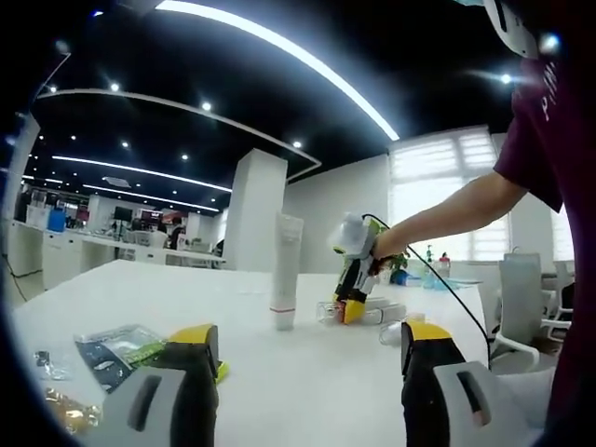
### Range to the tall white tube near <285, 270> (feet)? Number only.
1

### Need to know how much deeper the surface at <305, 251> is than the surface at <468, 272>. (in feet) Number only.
6

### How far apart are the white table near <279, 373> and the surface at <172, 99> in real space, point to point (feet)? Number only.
11

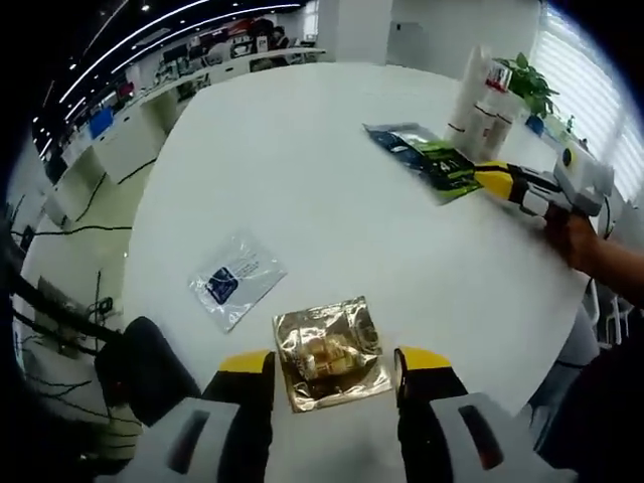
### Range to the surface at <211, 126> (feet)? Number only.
1

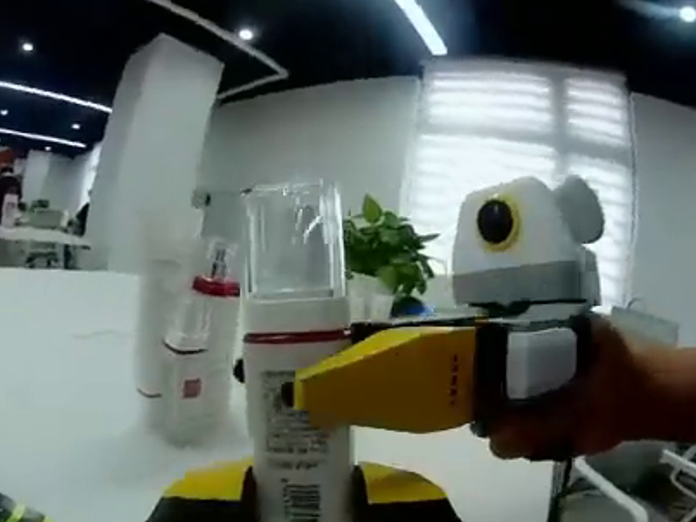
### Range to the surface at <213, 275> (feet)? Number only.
1

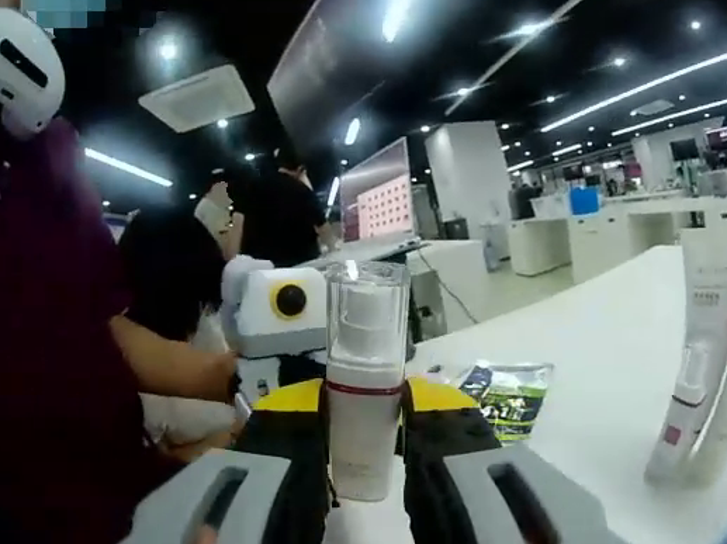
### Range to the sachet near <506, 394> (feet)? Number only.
1

